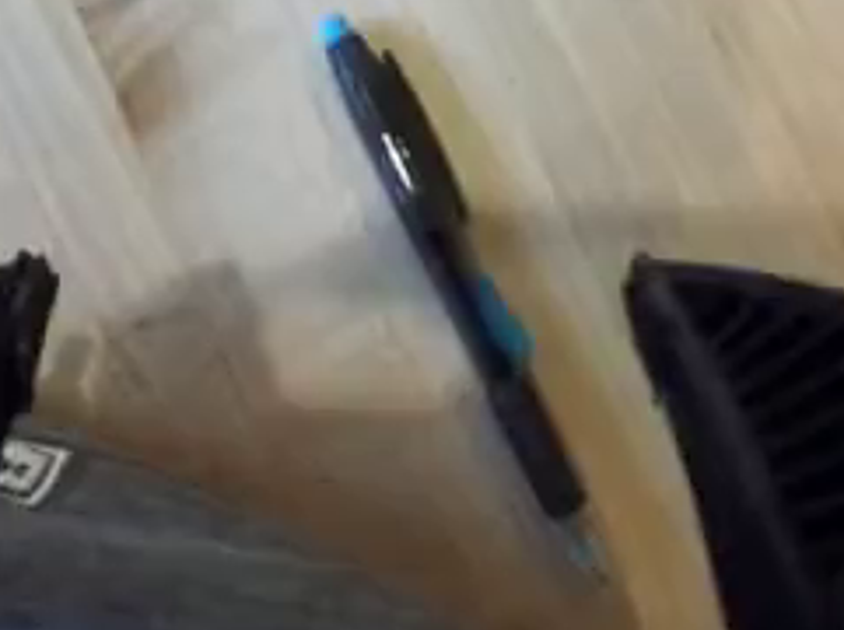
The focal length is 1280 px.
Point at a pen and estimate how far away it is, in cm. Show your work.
Position in the image: (443, 253)
Opposite edges: (341, 20), (579, 511)
Span in the image = √((579 - 341)² + (511 - 20)²) = 546 px
Physical span ≈ 13.2 cm
Depth = focal length × physical span / span in the image = 1280 × 13.2 / 546 = 30.9 cm
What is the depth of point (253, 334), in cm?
32.2
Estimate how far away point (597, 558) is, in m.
0.311
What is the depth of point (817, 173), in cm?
31.1
